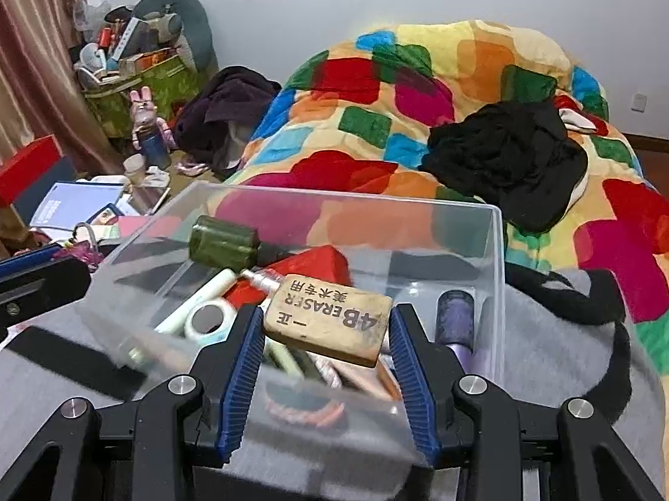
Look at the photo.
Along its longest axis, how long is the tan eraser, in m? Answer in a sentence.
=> My estimate is 0.039 meters.
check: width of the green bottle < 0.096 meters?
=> Yes
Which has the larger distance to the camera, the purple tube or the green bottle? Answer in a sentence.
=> That's the green bottle.
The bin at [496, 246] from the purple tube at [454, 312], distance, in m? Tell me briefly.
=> Somewhere around 0.051 meters.
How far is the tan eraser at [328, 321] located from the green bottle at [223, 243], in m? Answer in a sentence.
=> It's about 0.202 meters.
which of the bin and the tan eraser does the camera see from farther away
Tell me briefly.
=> Probably the bin.
